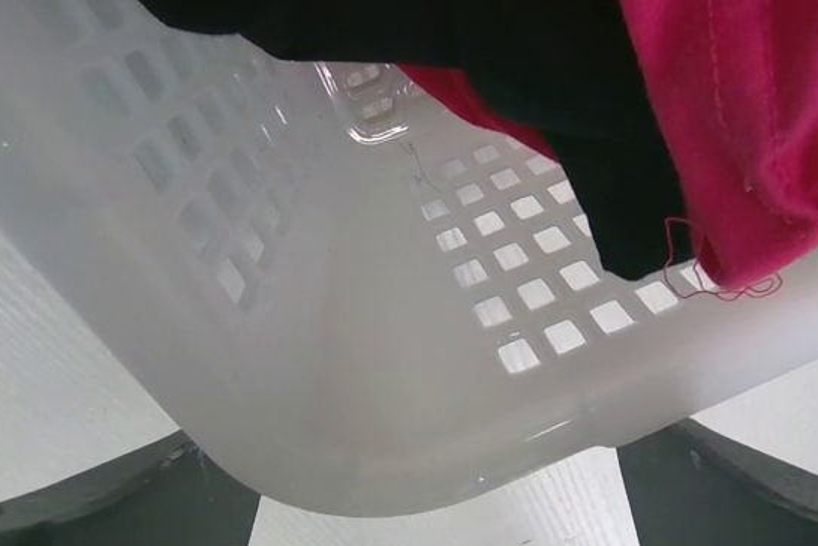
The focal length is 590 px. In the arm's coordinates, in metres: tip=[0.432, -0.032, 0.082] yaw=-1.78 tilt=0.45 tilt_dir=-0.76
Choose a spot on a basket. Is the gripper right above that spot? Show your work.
Basket: at (340, 399)
Where the gripper would land: (397, 293)
Offset right in the image ≈ -0.025 m
Offset up in the image ≈ 0.028 m (measured parallel to the ground, though from here the point appears below the landing spot)
Image right, in the arm's axes = (cos(yaw), sin(yaw)) = (cos(-1.78), sin(-1.78)) = (-0.208, -0.978)
Image up, in the arm's axes = (-sin(yaw), cos(yaw)) = (0.978, -0.208)
Move = offset right × image right + offset up × image up = -0.025 × (-0.208, -0.978) + 0.028 × (0.978, -0.208) = (0.033, 0.019) m
New position = tip + move = (0.432, -0.032) + (0.033, 0.019) = (0.465, -0.013) m
Distance to move = √(0.033² + 0.019²) = 0.038 m
Lined up (within 0.02 m)? 0.038 ≥ 0.02, so no
